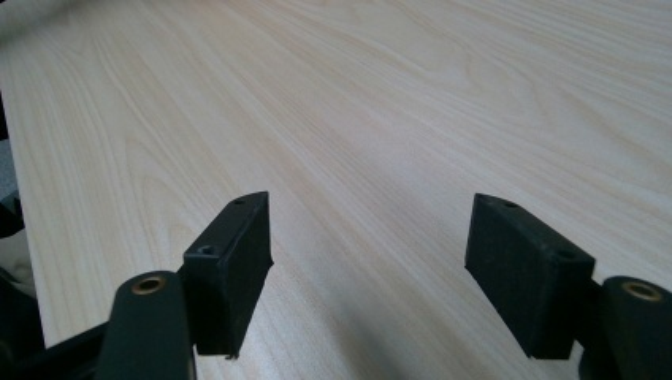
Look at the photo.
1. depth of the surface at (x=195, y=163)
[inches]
7.5 in
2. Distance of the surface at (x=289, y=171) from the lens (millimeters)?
173 mm
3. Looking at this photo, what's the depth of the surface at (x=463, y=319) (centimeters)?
12.1 cm
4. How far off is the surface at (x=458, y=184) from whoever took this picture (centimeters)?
15.0 cm
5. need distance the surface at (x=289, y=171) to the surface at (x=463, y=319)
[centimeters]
10.2 cm
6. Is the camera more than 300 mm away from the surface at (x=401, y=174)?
no
